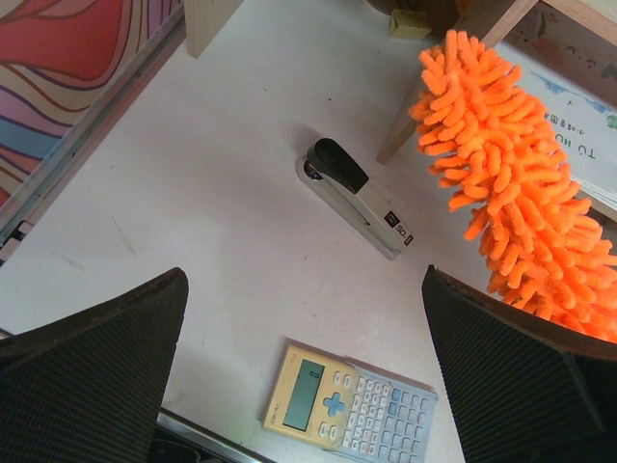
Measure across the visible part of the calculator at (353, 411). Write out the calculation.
Actual size: about 15.8 cm
Endpoints: (275, 386), (428, 435)
Size in the image = sqrt((428 - 275)^2 + (435 - 386)^2) = 161 px
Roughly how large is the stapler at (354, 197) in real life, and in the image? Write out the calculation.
Actual size: about 14.2 cm
Endpoints: (308, 150), (405, 248)
Size in the image = sqrt((405 - 308)^2 + (248 - 150)^2) = 138 px
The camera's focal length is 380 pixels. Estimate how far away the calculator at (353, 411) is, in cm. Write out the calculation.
Depth = focal length * actual size / size in the image = 380 * 15.8 / 161 = 37.3 cm
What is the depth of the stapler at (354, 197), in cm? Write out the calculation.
Depth = focal length * actual size / size in the image = 380 * 14.2 / 138 = 39.1 cm
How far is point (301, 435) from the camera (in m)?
0.339
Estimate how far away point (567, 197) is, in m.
0.230
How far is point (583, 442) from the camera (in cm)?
6.6
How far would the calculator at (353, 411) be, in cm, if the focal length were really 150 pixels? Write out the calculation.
Depth = focal length * actual size / size in the image = 150 * 15.8 / 161 = 14.7 cm
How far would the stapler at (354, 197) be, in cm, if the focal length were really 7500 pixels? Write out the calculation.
Depth = focal length * actual size / size in the image = 7500 * 14.2 / 138 = 771.7 cm
